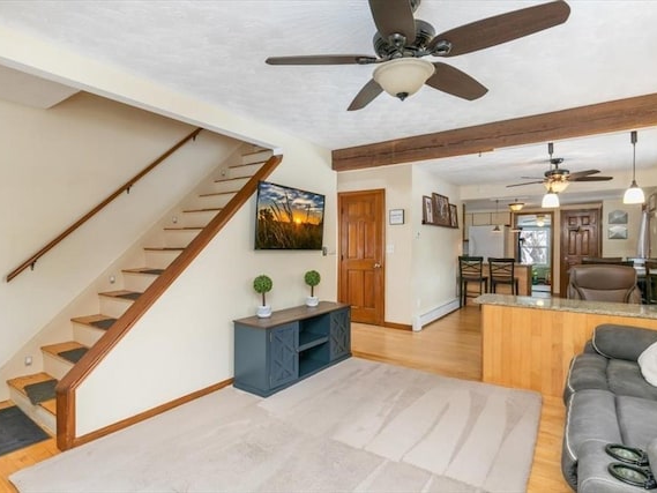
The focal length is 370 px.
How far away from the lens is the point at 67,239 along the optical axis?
338cm

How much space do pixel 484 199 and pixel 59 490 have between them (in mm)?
7457

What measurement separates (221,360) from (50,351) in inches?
55.7

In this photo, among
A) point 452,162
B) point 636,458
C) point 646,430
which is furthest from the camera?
point 452,162

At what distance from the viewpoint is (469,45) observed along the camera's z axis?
1.75 meters

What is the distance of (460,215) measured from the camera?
304 inches

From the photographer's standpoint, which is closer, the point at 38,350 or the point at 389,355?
the point at 38,350

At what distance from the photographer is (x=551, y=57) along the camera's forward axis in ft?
7.97

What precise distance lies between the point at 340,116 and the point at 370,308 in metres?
3.20

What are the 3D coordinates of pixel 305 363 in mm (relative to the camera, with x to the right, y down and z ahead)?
(-241, 1211, 3839)

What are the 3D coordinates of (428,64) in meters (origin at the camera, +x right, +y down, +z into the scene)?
(0.48, -0.88, 1.80)

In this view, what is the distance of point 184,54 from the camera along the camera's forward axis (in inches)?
92.7

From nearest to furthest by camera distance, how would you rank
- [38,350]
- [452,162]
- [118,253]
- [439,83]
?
[439,83] < [38,350] < [118,253] < [452,162]

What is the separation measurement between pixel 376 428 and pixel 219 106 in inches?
113

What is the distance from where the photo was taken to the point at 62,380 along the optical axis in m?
2.29

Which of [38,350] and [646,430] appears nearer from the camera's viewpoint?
[646,430]

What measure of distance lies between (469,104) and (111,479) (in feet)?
12.1

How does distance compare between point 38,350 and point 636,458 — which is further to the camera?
point 38,350

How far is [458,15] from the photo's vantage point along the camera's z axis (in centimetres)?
196

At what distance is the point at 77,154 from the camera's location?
346 cm

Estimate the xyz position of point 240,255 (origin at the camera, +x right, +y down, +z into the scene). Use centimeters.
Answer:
(-83, 9, 348)

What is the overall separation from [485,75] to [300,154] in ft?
6.91

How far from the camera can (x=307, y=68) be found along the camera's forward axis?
2535 mm
